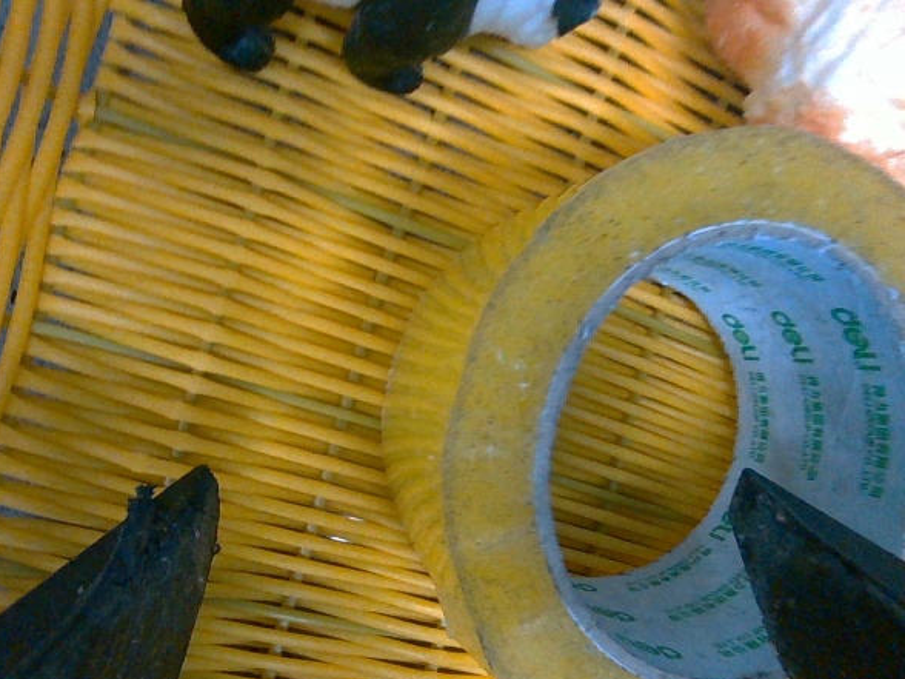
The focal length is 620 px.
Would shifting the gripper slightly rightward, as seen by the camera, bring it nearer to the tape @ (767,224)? Yes
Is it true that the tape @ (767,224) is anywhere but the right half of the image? No
